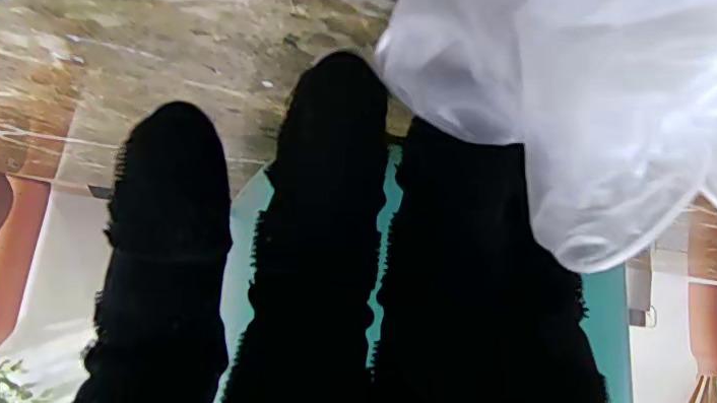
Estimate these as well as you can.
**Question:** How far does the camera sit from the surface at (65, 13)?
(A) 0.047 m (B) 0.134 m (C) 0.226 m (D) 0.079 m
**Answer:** B

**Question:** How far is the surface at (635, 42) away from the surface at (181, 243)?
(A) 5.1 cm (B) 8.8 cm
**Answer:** B

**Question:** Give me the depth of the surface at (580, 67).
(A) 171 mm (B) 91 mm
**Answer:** B

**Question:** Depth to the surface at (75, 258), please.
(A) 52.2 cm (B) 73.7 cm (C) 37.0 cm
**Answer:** A

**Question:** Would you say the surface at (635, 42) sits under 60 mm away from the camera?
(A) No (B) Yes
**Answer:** A

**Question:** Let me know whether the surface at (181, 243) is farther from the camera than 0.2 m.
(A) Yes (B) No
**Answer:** B

